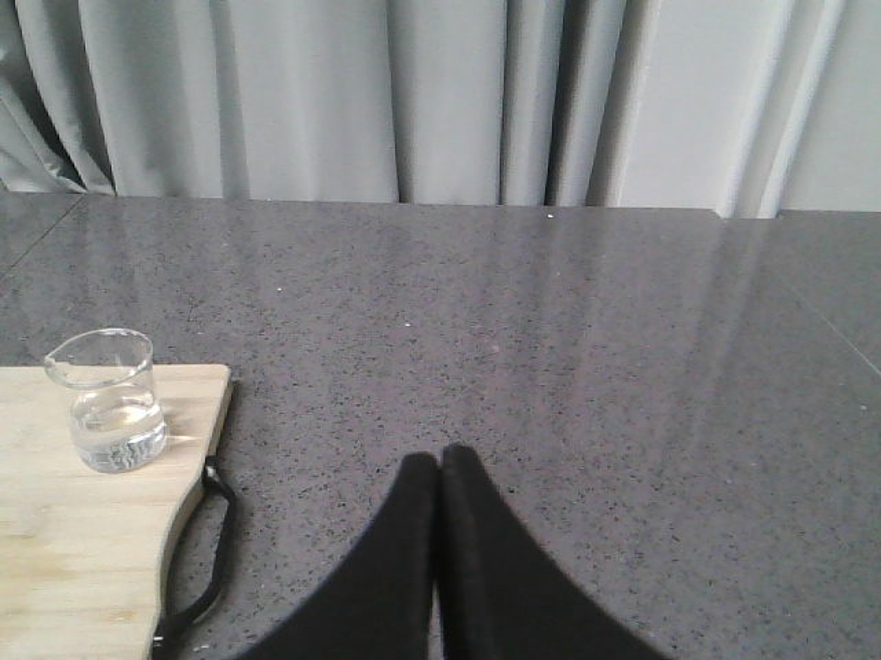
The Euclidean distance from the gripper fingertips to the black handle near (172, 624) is 22.9 cm.
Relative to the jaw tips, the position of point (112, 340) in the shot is higher.
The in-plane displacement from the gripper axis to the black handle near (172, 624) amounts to 11.4 cm to the left and 15.3 cm down.
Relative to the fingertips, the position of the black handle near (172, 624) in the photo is lower.
